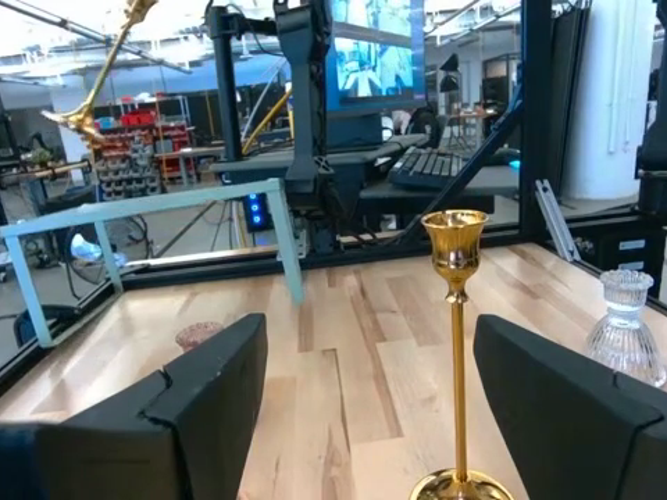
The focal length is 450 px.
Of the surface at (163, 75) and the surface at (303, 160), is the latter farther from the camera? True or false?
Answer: False
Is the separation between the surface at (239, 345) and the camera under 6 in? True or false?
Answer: True
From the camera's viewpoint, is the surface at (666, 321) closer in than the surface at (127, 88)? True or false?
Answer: True
